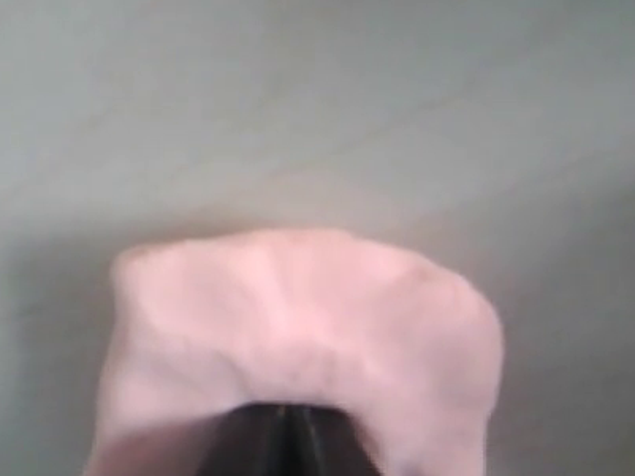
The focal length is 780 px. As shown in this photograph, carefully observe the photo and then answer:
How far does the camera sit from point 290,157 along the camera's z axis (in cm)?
8.7

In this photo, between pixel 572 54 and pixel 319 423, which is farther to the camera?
pixel 319 423

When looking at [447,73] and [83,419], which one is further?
[83,419]

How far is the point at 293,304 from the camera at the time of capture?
0.099 metres

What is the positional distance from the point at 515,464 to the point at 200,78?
6.5 cm

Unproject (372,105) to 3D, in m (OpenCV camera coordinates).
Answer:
(0.006, -0.014, 0.085)

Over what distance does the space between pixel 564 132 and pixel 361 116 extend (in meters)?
0.022

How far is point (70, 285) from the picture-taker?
0.314ft

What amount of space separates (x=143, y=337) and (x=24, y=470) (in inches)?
1.18

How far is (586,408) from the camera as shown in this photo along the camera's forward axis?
101mm

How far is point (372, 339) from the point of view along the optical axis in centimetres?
10.2

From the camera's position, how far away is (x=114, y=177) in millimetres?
89

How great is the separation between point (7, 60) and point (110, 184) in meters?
0.017

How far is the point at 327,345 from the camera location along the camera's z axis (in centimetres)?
10.1

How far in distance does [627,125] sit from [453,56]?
0.066 feet

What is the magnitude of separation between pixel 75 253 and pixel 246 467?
0.033 meters

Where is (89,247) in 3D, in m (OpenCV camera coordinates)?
(-0.028, 0.001, 0.093)

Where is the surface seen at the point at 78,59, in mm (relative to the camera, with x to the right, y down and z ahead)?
(-26, -19, 83)

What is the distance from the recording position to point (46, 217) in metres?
0.092

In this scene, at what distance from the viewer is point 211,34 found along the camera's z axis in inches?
3.22
